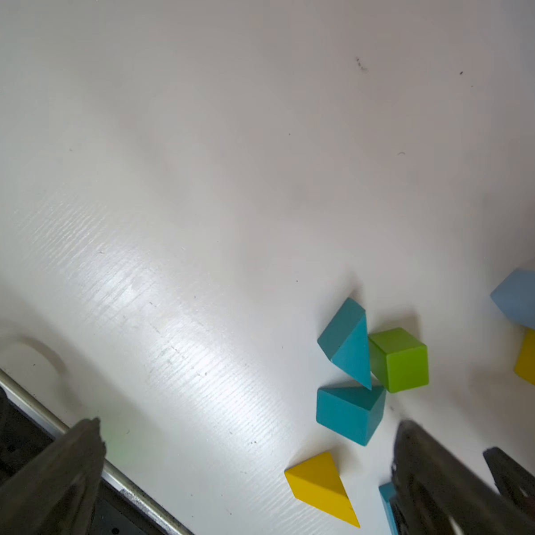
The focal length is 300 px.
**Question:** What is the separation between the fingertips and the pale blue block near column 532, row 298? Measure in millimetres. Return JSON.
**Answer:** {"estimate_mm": 233}

